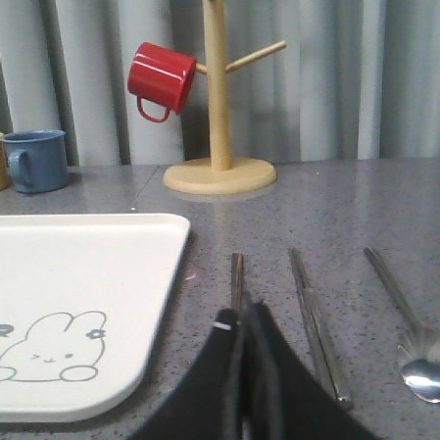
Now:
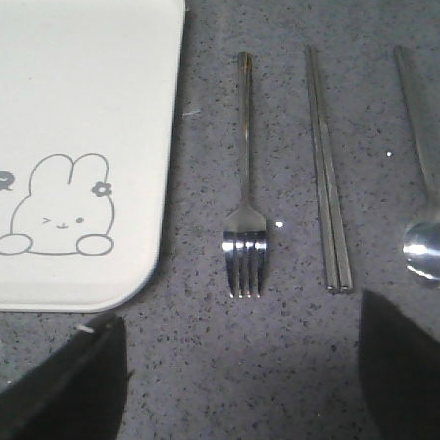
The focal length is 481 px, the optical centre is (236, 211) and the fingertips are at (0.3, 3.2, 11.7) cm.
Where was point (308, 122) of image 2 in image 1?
[294, 290]
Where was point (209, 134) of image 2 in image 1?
[203, 299]
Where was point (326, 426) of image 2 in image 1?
out of view
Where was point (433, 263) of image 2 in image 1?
[434, 383]
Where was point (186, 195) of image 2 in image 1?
[178, 338]
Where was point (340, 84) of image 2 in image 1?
[321, 269]
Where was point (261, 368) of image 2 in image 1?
out of view
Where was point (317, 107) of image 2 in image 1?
[302, 279]
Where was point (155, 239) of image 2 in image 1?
[139, 366]
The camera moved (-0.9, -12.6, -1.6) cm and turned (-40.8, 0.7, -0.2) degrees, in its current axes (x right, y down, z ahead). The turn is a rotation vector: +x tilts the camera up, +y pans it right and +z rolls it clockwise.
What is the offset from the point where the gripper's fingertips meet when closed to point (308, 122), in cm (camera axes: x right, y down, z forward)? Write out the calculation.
Match in image 1: (294, 290)
Lens distortion: small
With the camera's turn undone = (294, 290) rotated by (40.8, -0.7, 0.2) degrees = (297, -83)
Parallax in y = -83 - 122 = -205 px
Pixels from centre = -83 - 211 = -294 px
Depth = (focal length × move down - pixels from centre × move ahead) / parallax = (481 × (-12.6) - (-294) × (-1.6)) / (-205) = (-6060.6 - 470.4) / (-205) = -6531 / (-205) = 31.9 cm
Right of the camera = (x - centre x) × depth / focal length = (308 - 236) × 31.9 / 481 = 4.8 cm
Down from the camera = (y - centre y) × depth / focal length = (122 - 211) × 31.9 / 481 = -5.9 cm
Offset = (right, down, depth) - fingertips = (4.8, -5.9, 31.9) - (0.3, 3.2, 11.7) = (4.5, -9.1, 20.2) cm
Between the fingers? no
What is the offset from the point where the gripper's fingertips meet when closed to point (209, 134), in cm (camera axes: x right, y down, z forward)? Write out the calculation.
Match in image 1: (203, 299)
Lens distortion: small
With the camera's turn undone = (203, 299) rotated by (40.8, -0.7, 0.2) degrees = (192, -72)
Parallax in y = -72 - 134 = -206 px
Pixels from centre = -72 - 211 = -283 px
Depth = (focal length × move down - pixels from centre × move ahead) / parallax = (481 × (-12.6) - (-283) × (-1.6)) / (-206) = (-6060.6 - 452.8) / (-206) = -6513.4 / (-206) = 31.6 cm
Right of the camera = (x - centre x) × depth / focal length = (209 - 236) × 31.6 / 481 = -1.8 cm
Down from the camera = (y - centre y) × depth / focal length = (134 - 211) × 31.6 / 481 = -5.1 cm
Offset = (right, down, depth) - fingertips = (-1.8, -5.1, 31.6) - (0.3, 3.2, 11.7) = (-2.1, -8.3, 19.9) cm
Between the fingers? no
